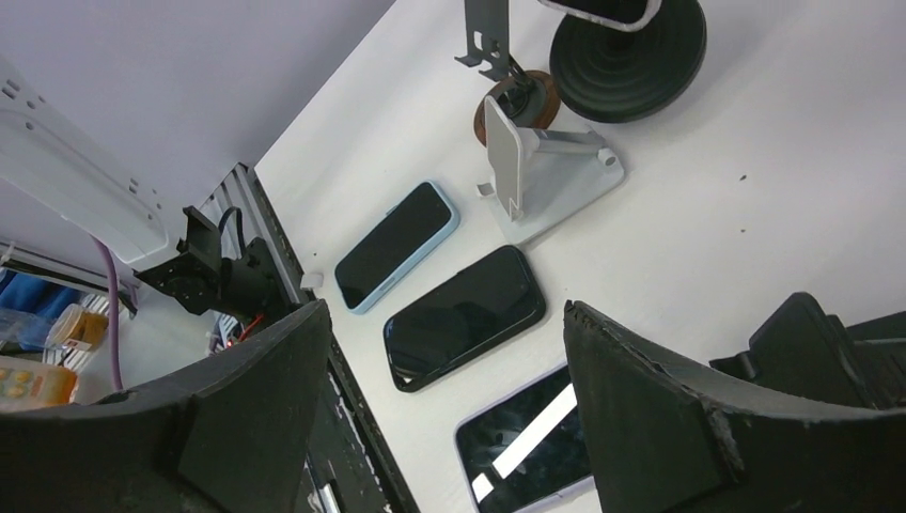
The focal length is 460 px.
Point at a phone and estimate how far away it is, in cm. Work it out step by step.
Pixel: (482, 307)
Opposite edges: (388, 359), (533, 276)
Size in the image = √((533 − 388)² + (359 − 276)²) = 167 px
Real size ≈ 15.0 cm
Distance from the camera = focal length × real size / size in the image = 460 × 15.0 / 167 = 41.3 cm
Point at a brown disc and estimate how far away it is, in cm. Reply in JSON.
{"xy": [545, 117], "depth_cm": 43.6}
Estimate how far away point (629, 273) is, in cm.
33.9
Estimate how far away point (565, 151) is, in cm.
35.1
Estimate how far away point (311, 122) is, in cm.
69.4
